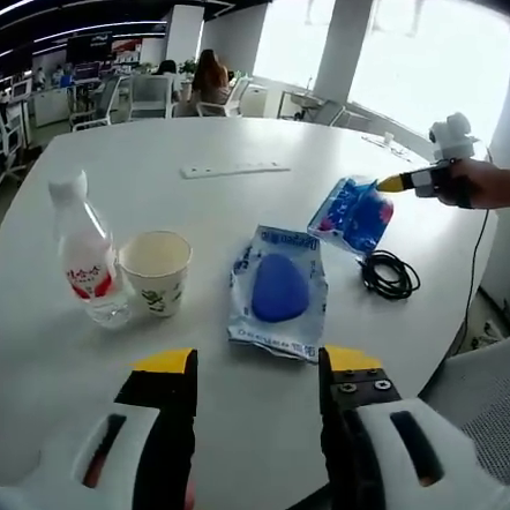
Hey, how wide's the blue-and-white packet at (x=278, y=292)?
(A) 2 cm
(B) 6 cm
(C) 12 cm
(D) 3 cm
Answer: C
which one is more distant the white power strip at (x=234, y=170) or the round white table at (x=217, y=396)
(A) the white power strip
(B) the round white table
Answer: A
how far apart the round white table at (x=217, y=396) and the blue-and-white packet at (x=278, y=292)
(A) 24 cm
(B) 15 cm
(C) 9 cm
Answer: B
